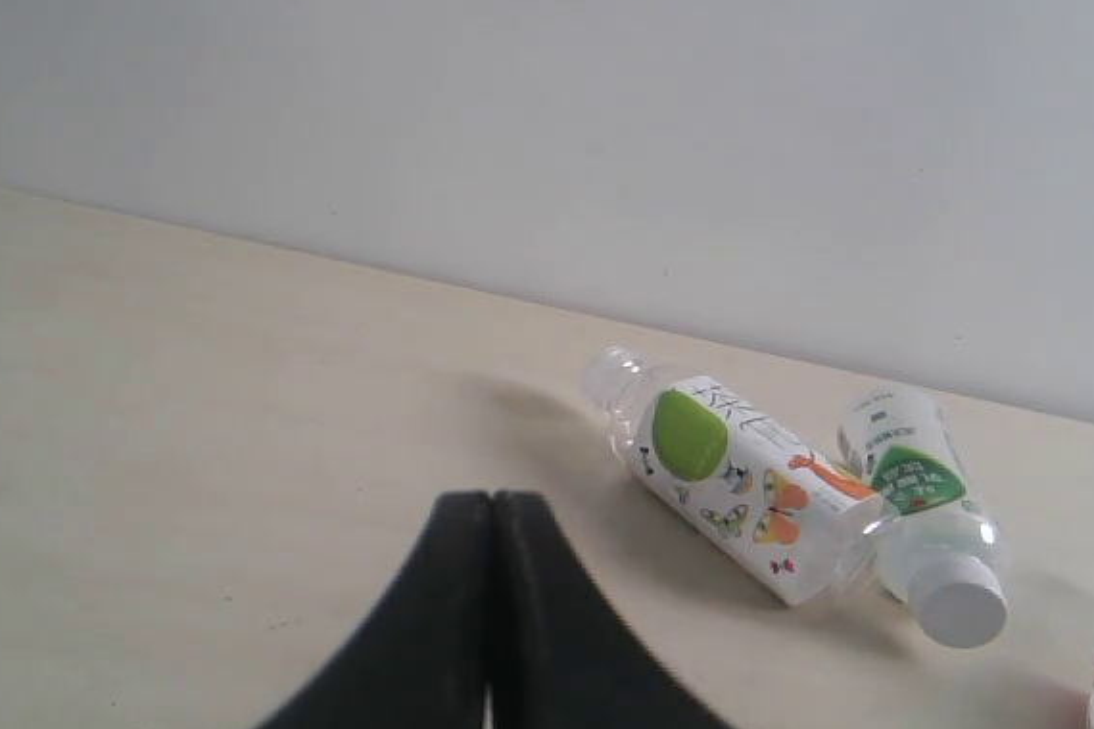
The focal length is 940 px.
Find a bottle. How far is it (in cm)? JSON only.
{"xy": [782, 511], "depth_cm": 44.4}
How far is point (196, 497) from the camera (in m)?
0.441
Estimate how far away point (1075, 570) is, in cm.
56.7
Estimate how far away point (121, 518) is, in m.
0.417
